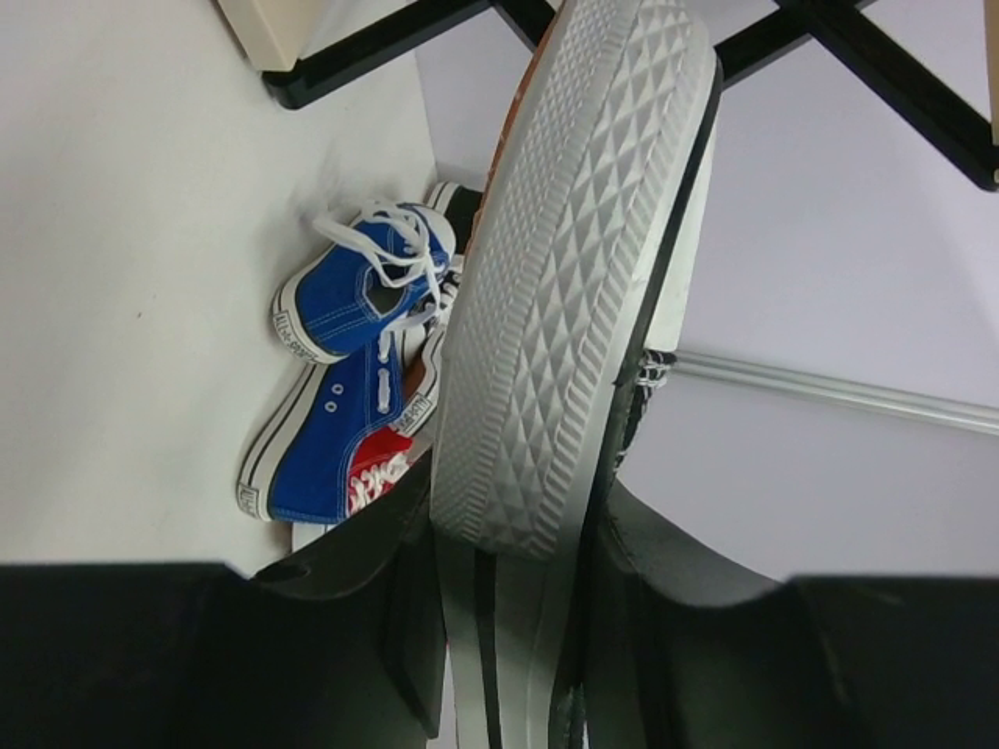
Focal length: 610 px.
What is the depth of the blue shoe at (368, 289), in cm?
43.3
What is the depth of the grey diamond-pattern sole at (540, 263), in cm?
8.5
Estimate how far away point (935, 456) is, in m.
0.914
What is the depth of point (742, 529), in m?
0.867
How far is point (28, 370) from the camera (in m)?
0.255
